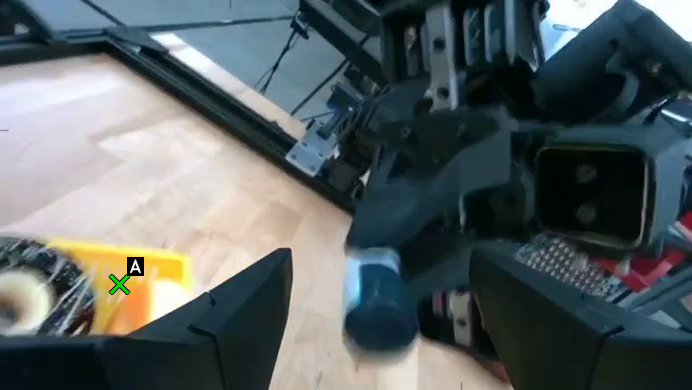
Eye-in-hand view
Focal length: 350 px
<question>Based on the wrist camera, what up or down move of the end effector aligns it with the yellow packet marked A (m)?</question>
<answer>down: 0.075</answer>
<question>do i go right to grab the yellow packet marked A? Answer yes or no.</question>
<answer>No.</answer>
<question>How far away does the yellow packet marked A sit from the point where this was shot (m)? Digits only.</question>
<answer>0.229</answer>
